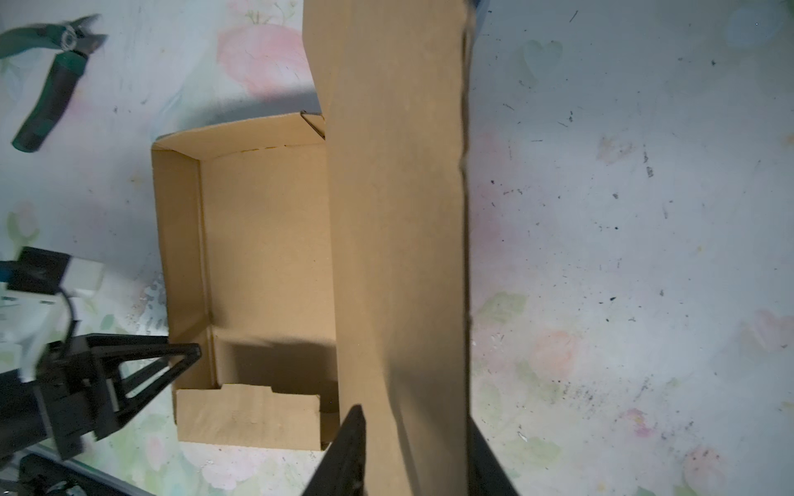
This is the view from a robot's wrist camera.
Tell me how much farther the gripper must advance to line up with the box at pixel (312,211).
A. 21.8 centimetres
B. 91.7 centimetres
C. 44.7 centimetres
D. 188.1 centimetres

A

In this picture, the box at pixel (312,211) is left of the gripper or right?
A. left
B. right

A

